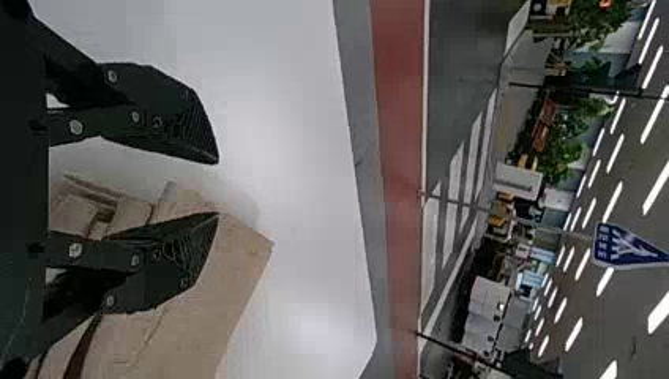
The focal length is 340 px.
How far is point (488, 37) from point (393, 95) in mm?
2766

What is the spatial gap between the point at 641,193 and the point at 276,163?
7.769m

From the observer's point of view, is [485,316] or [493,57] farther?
[485,316]

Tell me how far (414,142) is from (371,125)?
0.887 m

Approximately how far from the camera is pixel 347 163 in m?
0.508

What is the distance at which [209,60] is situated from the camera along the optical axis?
0.903 ft

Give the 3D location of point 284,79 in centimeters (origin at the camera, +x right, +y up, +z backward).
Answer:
(-5.1, 11.2, -35.3)

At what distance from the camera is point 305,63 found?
37.3 centimetres

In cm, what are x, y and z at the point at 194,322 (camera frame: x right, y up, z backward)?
(-11.7, -11.3, -28.6)

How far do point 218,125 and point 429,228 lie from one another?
4.195m

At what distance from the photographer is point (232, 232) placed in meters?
0.298

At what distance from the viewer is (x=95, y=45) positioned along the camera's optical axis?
0.681 feet

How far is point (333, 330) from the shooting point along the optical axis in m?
0.614

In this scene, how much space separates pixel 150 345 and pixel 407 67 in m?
2.642

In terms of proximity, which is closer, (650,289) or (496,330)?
(650,289)

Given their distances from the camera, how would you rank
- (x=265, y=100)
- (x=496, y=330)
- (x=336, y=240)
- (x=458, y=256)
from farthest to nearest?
(x=496, y=330) → (x=458, y=256) → (x=336, y=240) → (x=265, y=100)

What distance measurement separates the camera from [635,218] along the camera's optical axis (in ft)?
19.371

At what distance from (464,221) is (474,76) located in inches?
110.36

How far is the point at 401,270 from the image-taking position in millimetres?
3706

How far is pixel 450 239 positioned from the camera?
5446 millimetres

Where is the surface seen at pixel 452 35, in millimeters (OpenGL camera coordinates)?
(1115, 1449, -3226)

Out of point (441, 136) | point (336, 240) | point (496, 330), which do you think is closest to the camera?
point (336, 240)

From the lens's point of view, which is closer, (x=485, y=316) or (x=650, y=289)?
(x=650, y=289)
